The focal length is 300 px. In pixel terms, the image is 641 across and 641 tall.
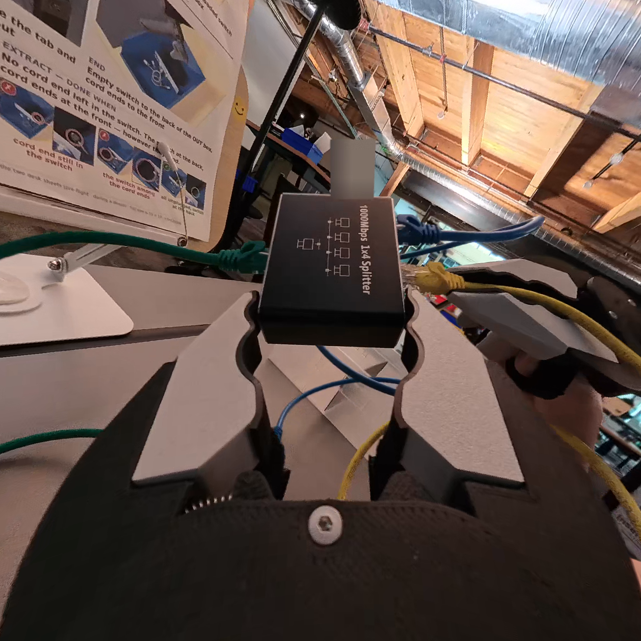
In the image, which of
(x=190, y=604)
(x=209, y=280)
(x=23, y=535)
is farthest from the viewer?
(x=209, y=280)

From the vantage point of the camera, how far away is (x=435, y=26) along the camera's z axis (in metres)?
3.505

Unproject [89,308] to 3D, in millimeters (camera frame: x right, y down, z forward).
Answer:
(-275, -15, 372)

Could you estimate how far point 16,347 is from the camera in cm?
28.5

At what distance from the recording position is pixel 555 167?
4.411 m

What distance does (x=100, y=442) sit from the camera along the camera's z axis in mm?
71

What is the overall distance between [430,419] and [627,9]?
2.807 meters

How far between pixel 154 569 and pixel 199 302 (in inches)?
21.10

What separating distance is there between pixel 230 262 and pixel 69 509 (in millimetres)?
122

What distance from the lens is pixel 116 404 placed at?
11.38 inches

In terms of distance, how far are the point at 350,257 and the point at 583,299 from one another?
0.545ft

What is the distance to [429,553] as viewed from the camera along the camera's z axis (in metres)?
0.046

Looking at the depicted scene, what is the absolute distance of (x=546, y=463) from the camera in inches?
2.40

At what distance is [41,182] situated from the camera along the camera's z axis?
225mm

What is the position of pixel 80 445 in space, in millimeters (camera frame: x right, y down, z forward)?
(-185, 97, 243)

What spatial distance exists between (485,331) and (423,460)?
27.7 centimetres

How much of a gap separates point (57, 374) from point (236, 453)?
0.304 m

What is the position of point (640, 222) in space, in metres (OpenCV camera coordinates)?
(4.743, -1.453, 4.165)

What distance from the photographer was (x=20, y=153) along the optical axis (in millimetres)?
213

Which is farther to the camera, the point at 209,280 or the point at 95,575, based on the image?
the point at 209,280

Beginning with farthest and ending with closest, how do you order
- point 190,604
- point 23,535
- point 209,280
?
point 209,280 > point 23,535 > point 190,604

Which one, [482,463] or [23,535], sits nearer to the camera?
[482,463]
